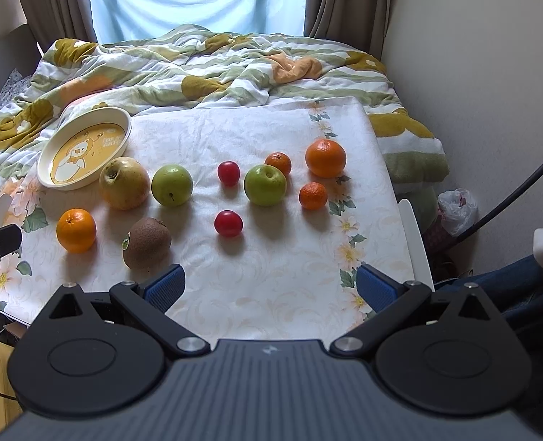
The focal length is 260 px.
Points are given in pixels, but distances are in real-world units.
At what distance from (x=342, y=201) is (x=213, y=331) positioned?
0.735 feet

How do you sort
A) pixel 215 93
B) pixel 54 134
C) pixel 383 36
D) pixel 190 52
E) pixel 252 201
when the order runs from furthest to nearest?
1. pixel 383 36
2. pixel 190 52
3. pixel 215 93
4. pixel 54 134
5. pixel 252 201

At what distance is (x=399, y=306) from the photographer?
0.074 m

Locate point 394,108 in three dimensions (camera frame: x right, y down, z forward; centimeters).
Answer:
(39.4, -34.9, 73.6)

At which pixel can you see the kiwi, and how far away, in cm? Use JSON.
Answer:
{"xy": [146, 243], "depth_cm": 25.8}

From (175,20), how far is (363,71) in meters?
1.112

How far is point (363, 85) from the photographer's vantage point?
2.706 ft

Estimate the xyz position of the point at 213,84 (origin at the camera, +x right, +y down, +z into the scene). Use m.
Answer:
(-0.180, -0.421, 0.741)

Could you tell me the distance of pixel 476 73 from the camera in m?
0.535

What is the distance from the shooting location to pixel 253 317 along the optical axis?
0.852 feet

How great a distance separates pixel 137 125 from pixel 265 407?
1.606 feet

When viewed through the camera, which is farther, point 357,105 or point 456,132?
point 456,132

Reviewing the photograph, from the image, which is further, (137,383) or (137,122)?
(137,122)

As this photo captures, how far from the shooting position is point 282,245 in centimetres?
30.7

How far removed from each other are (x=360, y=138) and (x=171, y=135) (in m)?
0.308

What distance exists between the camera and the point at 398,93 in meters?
1.059

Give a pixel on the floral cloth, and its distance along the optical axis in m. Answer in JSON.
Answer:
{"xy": [266, 133], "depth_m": 0.411}

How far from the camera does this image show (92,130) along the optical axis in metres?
0.401

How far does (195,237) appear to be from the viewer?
306 millimetres
